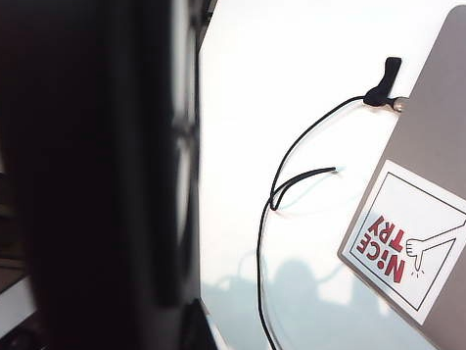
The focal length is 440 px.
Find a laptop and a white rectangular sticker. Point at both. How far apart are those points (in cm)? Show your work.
Laptop: at (431, 240), depth ≈ 31.9 cm
White rectangular sticker: at (413, 228), depth ≈ 33.3 cm
Difference across the image ≈ 0.8 cm
Depth difference = 33.3 - 31.9 = 1.4 cm
Straight-line distance = √(difference across the image² + depth difference²) = √(0.8² + 1.4²) = 1.6 cm
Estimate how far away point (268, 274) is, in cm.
50.3
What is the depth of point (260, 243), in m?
0.530
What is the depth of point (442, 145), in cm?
32.8
